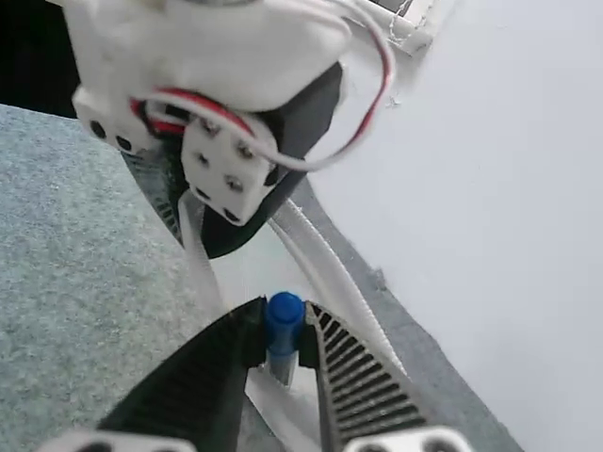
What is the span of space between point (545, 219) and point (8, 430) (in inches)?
18.06

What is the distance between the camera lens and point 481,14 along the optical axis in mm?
481

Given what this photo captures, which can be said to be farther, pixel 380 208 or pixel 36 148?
pixel 380 208

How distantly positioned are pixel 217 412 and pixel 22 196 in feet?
1.100

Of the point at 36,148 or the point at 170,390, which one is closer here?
the point at 170,390

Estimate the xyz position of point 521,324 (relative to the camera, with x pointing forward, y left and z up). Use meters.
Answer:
(0.443, -0.219, -0.102)

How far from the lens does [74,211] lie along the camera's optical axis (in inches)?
13.88

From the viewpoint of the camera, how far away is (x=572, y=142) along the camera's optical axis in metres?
0.413

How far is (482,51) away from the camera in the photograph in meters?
0.479

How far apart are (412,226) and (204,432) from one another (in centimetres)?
48.2

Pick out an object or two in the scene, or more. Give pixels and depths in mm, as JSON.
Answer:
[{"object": "blue marker", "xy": [285, 315], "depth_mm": 121}]

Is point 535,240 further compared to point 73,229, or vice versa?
point 535,240

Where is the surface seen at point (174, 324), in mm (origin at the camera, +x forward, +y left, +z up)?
(312, 99, -72)

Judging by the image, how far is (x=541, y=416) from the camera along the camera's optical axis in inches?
16.82

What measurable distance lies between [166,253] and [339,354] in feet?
0.947

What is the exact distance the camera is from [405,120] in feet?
1.796

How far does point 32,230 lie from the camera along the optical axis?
0.319 meters

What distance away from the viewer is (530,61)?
442 mm
